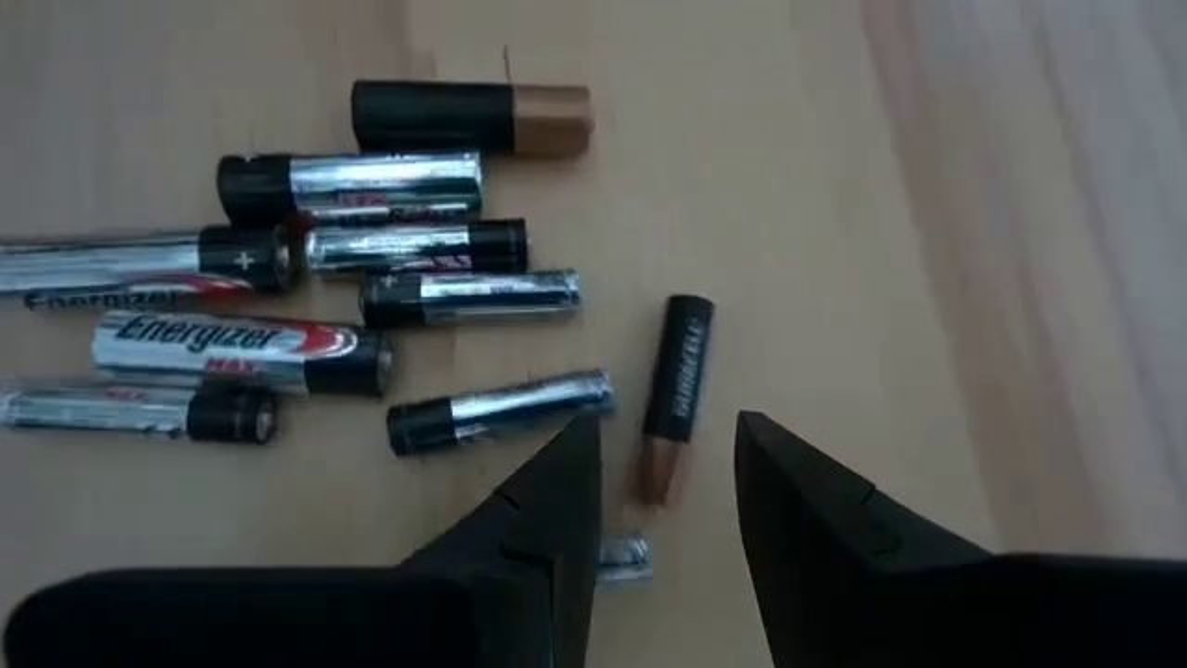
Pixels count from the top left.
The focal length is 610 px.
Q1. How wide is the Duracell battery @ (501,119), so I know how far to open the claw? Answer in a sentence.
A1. Measured across, the Duracell battery @ (501,119) comes to 13 mm.

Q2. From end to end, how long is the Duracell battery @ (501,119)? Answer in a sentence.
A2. In real life, the Duracell battery @ (501,119) is about 48 mm long.

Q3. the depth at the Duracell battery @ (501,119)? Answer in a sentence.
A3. Measured from the camera, the Duracell battery @ (501,119) is 123 mm away.

